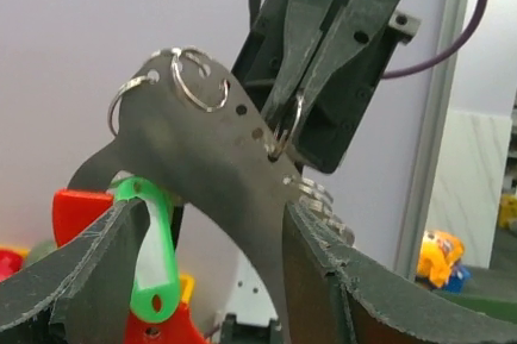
the green tag left/right of gripper:
left
estimated depth of the green tag:
17.8 centimeters
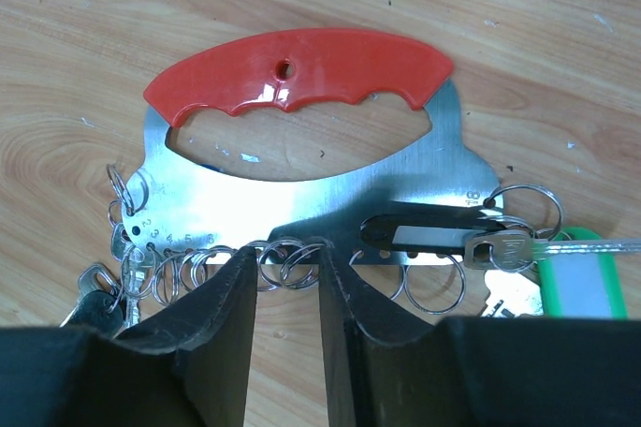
the silver key at (505,250) left/right of gripper:
right
estimated depth of the silver key at (505,250):
13.2 centimeters
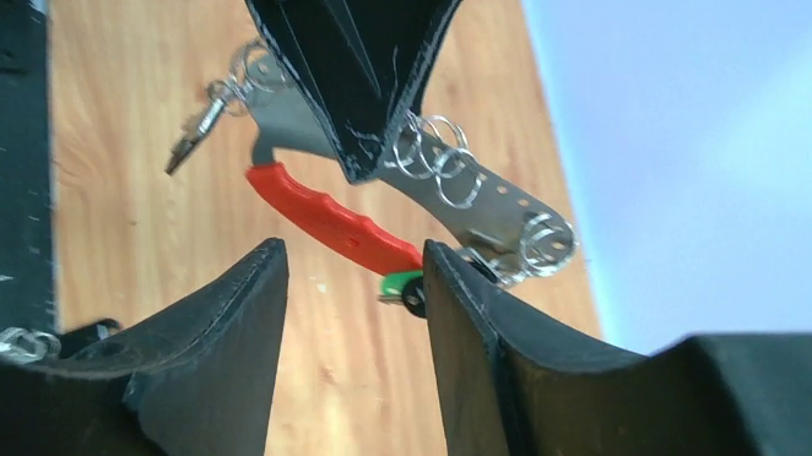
the green tag left/right of gripper:
right
estimated depth of the green tag:
24.7 centimeters
